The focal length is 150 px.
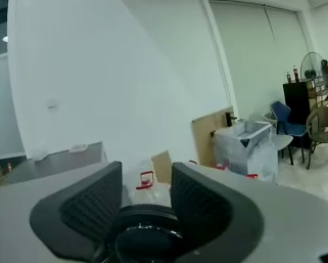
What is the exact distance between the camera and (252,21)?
2077 millimetres

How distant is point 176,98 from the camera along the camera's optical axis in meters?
1.602

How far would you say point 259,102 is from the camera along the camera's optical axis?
2.274 meters

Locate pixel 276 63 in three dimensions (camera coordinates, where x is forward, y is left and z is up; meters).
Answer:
(2.399, -2.148, 1.113)

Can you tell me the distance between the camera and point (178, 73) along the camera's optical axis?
1564 mm

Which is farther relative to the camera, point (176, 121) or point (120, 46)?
point (176, 121)

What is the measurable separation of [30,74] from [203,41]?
1929 millimetres

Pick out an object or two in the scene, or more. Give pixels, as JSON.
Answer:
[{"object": "dark round door", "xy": [145, 243]}]

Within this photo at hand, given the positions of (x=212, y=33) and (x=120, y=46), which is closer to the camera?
(x=120, y=46)

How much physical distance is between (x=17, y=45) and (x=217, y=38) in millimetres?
2262

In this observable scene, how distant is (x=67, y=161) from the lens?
2.670 feet

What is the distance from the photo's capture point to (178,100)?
1614 millimetres

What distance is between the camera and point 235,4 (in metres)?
1.911

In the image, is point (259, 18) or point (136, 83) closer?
point (136, 83)

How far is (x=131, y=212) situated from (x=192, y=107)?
1.304m

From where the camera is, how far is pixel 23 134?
1126mm

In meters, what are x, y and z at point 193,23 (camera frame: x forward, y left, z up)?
(1.540, -0.390, 1.249)

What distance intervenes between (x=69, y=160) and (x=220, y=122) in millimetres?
1586
